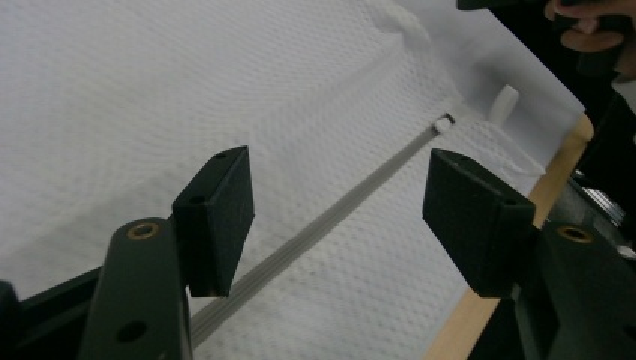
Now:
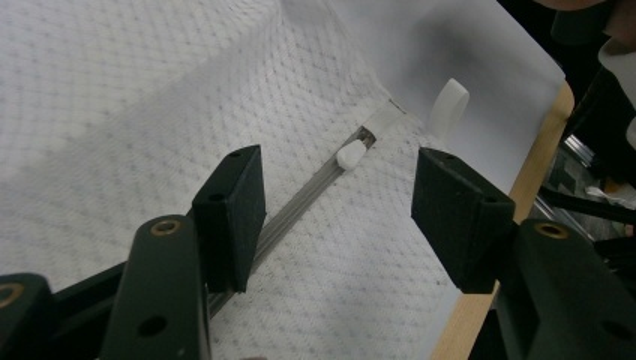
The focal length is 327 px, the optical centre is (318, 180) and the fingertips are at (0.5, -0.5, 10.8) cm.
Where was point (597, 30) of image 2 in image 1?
[609, 66]
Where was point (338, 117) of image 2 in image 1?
[431, 106]
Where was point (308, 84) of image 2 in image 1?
[413, 84]
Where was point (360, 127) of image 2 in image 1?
[445, 113]
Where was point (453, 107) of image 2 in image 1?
[507, 102]
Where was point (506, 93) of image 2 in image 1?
[538, 113]
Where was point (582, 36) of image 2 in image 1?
[600, 70]
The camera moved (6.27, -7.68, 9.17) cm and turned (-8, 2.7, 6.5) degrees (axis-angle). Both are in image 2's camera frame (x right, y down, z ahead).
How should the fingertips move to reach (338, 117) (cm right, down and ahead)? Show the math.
Same point in image 1: (431, 106)
Lens distortion: small
Without the rotation = (431, 106) rotated by (8, -2.7, -6.5) degrees = (407, 46)
Parallax in y = 46 - 117 = -71 px
Pixels from centre = 46 - 180 = -134 px
Depth = (focal length · move down - pixels from centre · move ahead) / parallax = (327 · (-7.68) - (-134) · 9.17) / (-71) = (-2511.36 - (-1228.78)) / (-71) = -1282.58 / (-71) = 18.1 cm
Right of the camera = (x - centre x) · depth / focal length = (338 - 318) · 18.1 / 327 = 1.1 cm
Down from the camera = (y - centre y) · depth / focal length = (117 - 180) · 18.1 / 327 = -3.5 cm
From the fingertips = (right, down, depth) - fingertips = (1.1, -3.5, 18.1) - (0.5, -0.5, 10.8) = (0.6, -3.0, 7.3) cm
Would closing now pinch that exact spot? no
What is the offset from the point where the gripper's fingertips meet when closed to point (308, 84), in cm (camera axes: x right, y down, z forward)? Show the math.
Same point in image 1: (413, 84)
Lens distortion: small
Without the rotation = (413, 84) rotated by (8, -2.7, -6.5) degrees = (387, 24)
Parallax in x = 387 - 308 = 79 px
Pixels from centre = 387 - 318 = 69 px
Depth = (focal length · move right - pixels from centre · move ahead) / parallax = (327 · 6.27 - 69 · 9.17) / 79 = (2050.29 - 632.73) / 79 = 1417.56 / 79 = 17.9 cm
Right of the camera = (x - centre x) · depth / focal length = (308 - 318) · 17.9 / 327 = -0.5 cm
Down from the camera = (y - centre y) · depth / focal length = (84 - 180) · 17.9 / 327 = -5.3 cm
From the fingertips = (right, down, depth) - fingertips = (-0.5, -5.3, 17.9) - (0.5, -0.5, 10.8) = (-1.0, -4.8, 7.1) cm
Would closing now pinch that exact spot? no
